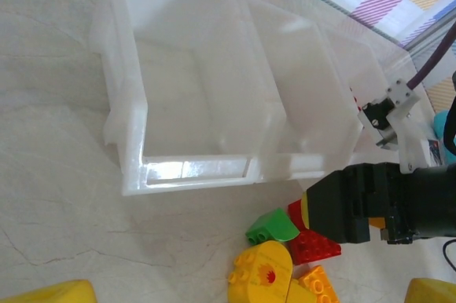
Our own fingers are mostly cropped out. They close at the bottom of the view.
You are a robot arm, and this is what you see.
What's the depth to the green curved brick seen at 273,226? That's 10.9 inches.
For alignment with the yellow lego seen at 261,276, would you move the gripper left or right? Hmm, right.
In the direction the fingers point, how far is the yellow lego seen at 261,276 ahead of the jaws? 4.8 inches ahead.
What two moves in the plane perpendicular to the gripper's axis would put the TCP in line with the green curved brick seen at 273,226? Move the gripper 0.9 inches right and 3.4 inches down.
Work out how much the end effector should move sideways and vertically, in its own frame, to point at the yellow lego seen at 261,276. The sideways and vertical offset from the gripper's axis to the yellow lego seen at 261,276 is 0.4 inches right and 4.2 inches down.
